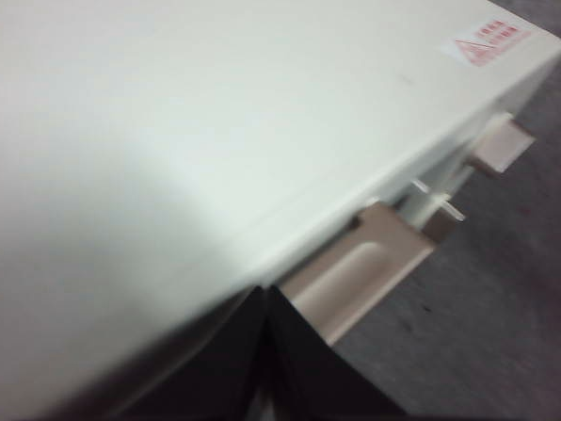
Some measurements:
1. How far is the fingertip position from the handle located at (359, 274)?
Approximately 1.2 inches.
2. How much should the hand move in the plane perpendicular to the gripper's axis to point right at the warning sticker located at (486, 41)?
Move the gripper 4.0 inches right and 2.7 inches up.
